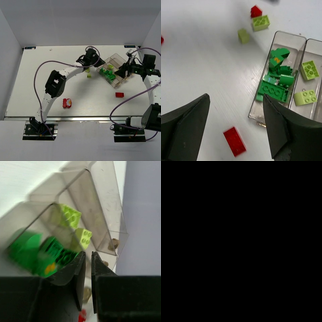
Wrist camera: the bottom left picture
Input: What is the Euclidean distance from the gripper fingertips to the tray seen at (103, 195)?
Output: Distance is 19.8 centimeters.
